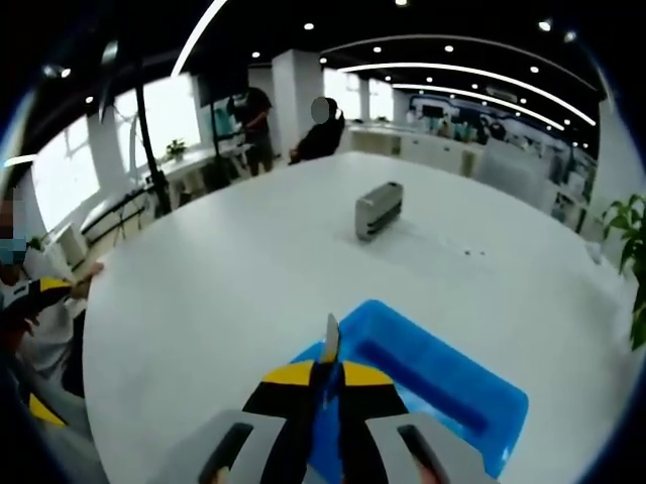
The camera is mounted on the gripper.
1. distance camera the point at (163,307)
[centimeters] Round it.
23
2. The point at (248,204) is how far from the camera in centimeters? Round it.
49
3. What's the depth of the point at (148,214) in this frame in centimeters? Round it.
144
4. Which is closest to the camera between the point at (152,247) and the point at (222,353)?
point at (222,353)
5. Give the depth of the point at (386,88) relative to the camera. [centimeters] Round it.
448
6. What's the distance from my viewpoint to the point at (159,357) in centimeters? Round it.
17
